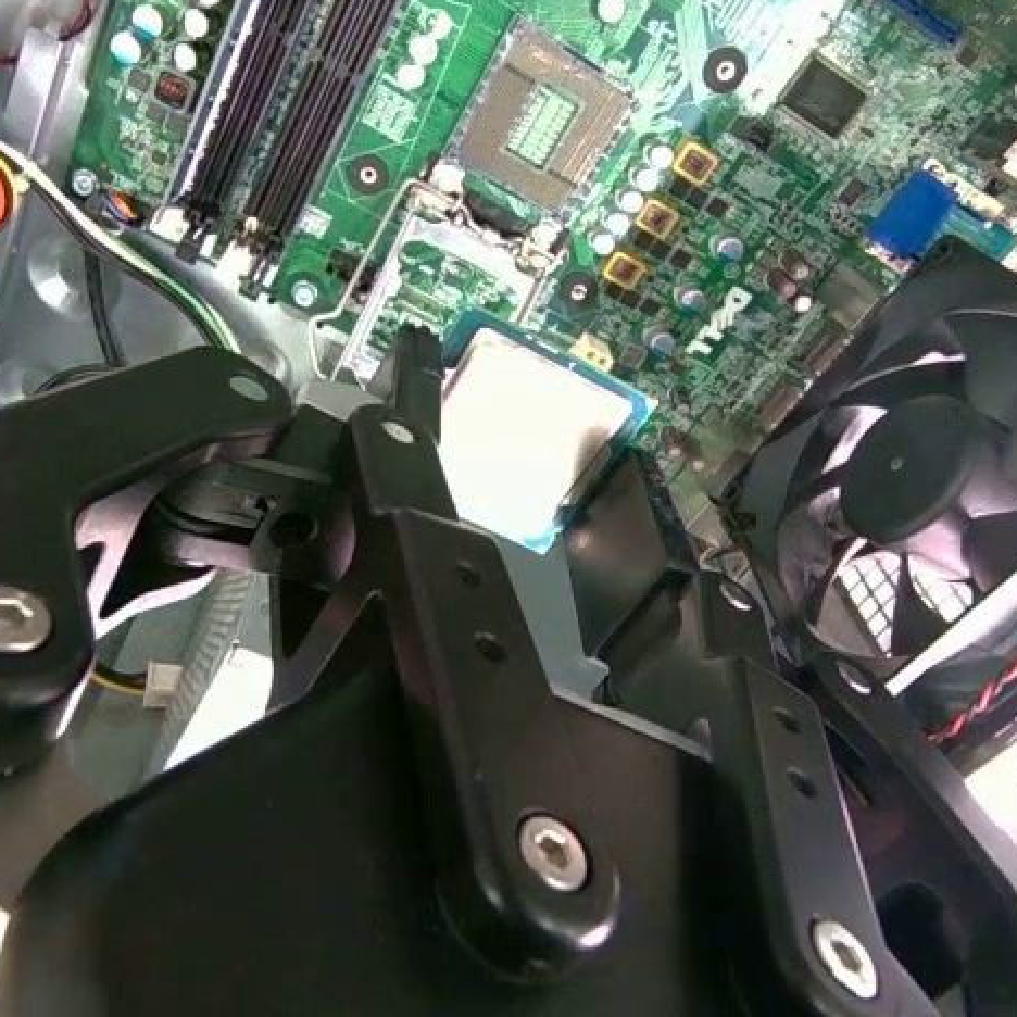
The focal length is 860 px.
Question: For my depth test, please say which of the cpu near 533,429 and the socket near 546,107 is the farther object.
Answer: The socket.

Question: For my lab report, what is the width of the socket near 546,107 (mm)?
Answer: 39 millimeters.

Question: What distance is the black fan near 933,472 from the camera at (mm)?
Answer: 189 millimeters.

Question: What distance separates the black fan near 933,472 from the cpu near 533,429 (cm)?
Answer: 10.0 centimeters.

